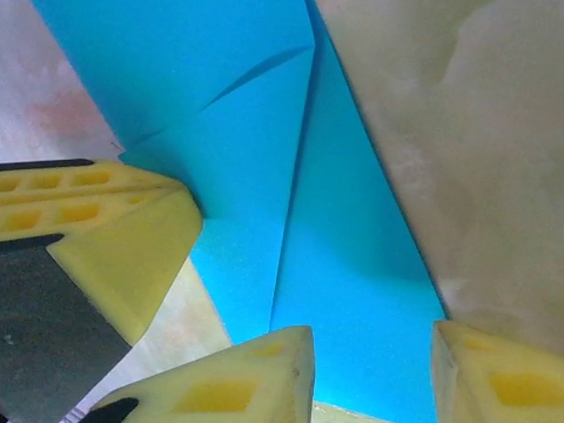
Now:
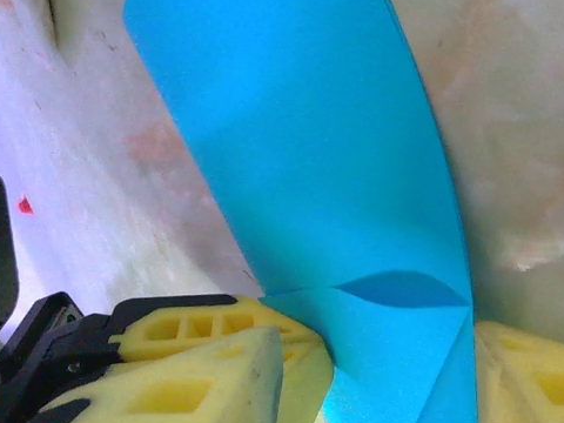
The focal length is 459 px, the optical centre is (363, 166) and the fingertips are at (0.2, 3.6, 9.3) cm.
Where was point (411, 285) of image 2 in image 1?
[265, 64]
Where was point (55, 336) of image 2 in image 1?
out of view
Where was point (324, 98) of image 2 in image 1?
out of view
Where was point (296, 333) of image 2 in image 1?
[154, 181]
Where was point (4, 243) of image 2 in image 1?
out of view
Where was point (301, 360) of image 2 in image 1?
[157, 200]
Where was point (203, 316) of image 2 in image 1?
[50, 175]
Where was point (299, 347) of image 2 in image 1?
[155, 191]
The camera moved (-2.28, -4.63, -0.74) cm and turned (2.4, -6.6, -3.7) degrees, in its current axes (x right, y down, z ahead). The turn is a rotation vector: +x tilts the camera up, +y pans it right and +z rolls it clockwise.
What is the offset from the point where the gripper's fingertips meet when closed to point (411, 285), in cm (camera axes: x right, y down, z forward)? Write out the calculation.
Match in image 1: (265, 64)
Lens distortion: small
Without the rotation = (265, 64) rotated by (-2.4, 6.6, 3.7) degrees = (326, 81)
Disparity in y = 81 − 285 = -204 px
Pixels from centre = 81 − 166 = -85 px
Depth = (focal length × move down − pixels from centre × move ahead) ÷ disparity = (459 × (-4.63) − (-85) × (-0.74)) ÷ (-204) = (-2125.17 − 62.9) ÷ (-204) = -2188.07 ÷ (-204) = 10.7 cm
Right of the camera = (x − centre x) × depth ÷ focal length = (411 − 363) × 10.7 ÷ 459 = 1.1 cm
Down from the camera = (y − centre y) × depth ÷ focal length = (285 − 166) × 10.7 ÷ 459 = 2.8 cm
Offset = (right, down, depth) − fingertips = (1.1, 2.8, 10.7) − (0.2, 3.6, 9.3) = (0.9, -0.8, 1.4) cm
Is that point where the fingertips would close? no
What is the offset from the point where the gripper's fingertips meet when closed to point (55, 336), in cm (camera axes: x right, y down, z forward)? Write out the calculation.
Match in image 1: out of view, so can't triangulate
Estimated depth ≈ 14.5 cm
Right of the camera ≈ -9.9 cm
Down from the camera ≈ 5.5 cm
Offset = (right, down, depth) − fingertips = (-9.9, 5.5, 14.5) − (0.2, 3.6, 9.3) = (-10.1, 1.9, 5.2) cm
Is that point where the fingertips would close? no
